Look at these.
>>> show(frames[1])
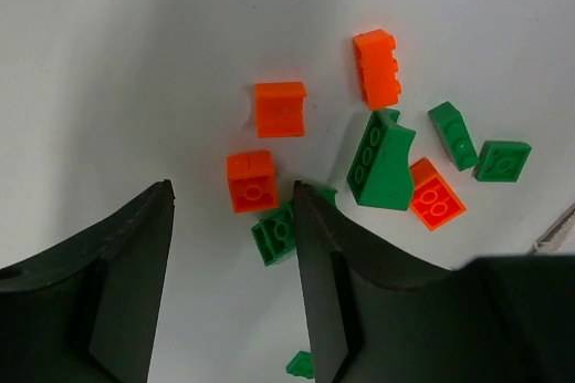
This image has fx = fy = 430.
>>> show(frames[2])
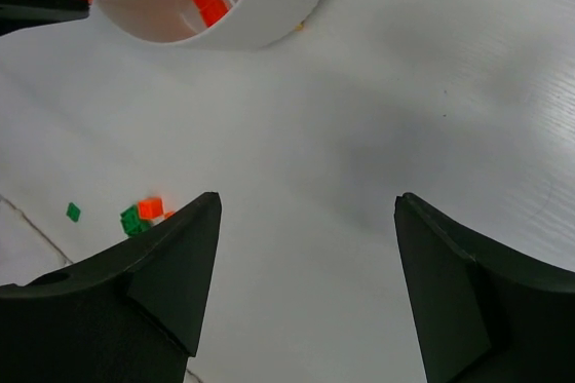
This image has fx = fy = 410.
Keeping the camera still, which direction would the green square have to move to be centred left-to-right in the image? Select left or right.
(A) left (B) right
(B)
